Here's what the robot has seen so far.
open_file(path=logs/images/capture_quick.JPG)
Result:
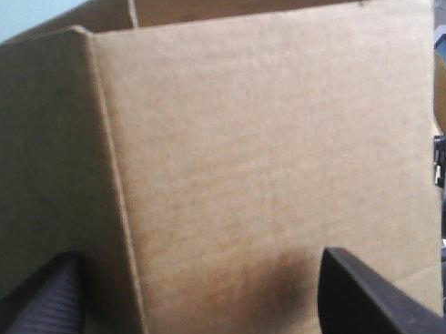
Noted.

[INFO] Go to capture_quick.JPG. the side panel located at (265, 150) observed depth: 4.7 inches
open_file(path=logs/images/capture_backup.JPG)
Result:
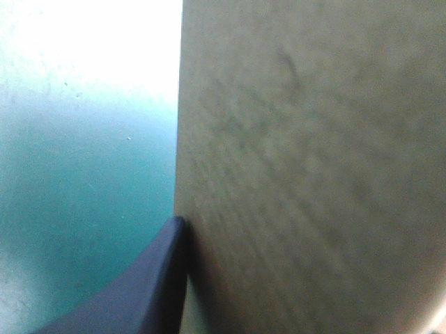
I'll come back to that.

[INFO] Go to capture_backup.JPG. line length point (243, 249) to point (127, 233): 7.9 inches
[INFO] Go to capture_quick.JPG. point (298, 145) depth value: 5.0 inches
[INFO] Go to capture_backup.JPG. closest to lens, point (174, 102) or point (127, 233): Point (127, 233)
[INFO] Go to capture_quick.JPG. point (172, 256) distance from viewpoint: 4.2 inches
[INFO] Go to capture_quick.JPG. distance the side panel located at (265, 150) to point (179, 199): 1.1 inches
